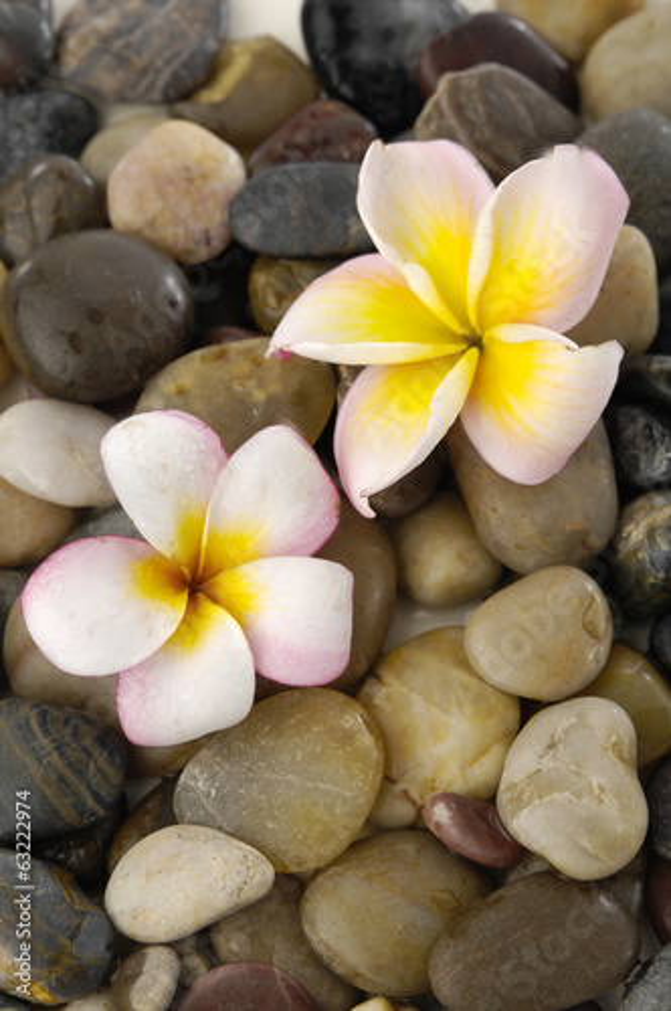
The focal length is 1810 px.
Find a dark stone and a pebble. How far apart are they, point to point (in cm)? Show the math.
Dark stone: pixel (496, 118), depth ≈ 36.8 cm
Pebble: pixel (245, 391), depth ≈ 34.8 cm
Gap across the image ≈ 7.6 cm
Depth gap = 36.8 - 34.8 = 2.0 cm
Straight-line distance = √(gap across the image² + depth gap²) = √(7.6² + 2.0²) = 7.9 cm
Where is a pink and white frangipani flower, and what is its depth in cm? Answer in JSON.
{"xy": [467, 310], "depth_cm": 33.3}
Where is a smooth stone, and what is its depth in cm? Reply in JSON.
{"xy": [288, 777], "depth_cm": 32.1}
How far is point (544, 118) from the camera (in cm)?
37.4
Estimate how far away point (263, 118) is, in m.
0.399
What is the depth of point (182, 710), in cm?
31.5
